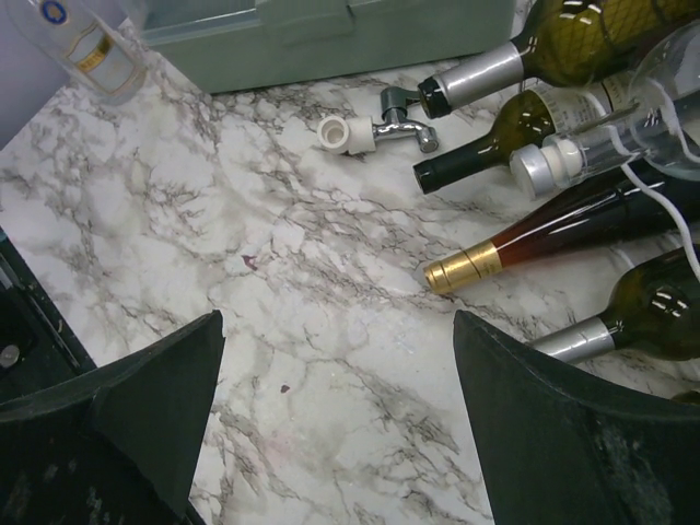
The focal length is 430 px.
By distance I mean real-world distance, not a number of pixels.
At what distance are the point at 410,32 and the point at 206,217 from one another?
312mm

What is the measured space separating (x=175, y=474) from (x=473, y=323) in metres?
0.090

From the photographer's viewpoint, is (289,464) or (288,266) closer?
(289,464)

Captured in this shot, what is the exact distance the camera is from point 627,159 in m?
0.248

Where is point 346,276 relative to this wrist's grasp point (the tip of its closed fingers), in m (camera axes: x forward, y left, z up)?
(0.291, 0.002, 0.009)

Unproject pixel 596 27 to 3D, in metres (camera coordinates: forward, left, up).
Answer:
(0.266, -0.153, 0.150)

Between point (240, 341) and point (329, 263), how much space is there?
0.125 meters

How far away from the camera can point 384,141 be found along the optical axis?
481 millimetres

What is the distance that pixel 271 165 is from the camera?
1.695 ft

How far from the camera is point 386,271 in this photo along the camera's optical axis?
430mm

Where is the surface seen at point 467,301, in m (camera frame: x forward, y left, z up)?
(0.397, -0.106, -0.033)

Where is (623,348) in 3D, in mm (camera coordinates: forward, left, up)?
(306, -195, -60)

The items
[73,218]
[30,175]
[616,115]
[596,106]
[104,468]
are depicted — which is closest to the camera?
[104,468]

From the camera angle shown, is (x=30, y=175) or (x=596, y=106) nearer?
(x=596, y=106)

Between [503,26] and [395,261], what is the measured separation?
269 mm

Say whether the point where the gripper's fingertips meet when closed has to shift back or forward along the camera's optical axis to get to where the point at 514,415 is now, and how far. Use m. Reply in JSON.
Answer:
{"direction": "back", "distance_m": 0.057}

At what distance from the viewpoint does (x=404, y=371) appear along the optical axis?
15.44 inches

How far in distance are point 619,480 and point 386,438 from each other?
34.2cm

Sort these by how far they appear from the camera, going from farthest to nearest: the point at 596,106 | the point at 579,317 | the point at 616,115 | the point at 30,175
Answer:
the point at 30,175
the point at 579,317
the point at 596,106
the point at 616,115

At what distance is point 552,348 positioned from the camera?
1.029 ft

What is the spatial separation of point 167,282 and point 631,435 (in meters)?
0.517

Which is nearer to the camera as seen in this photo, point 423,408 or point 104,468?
point 104,468

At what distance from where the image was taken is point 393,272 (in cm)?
42.7

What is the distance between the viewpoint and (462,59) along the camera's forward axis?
488mm

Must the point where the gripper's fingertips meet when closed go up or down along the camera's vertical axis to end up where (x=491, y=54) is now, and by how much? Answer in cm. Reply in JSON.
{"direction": "up", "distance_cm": 16.4}

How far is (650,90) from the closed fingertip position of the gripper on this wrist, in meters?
0.232

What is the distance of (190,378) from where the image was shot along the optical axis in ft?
0.392
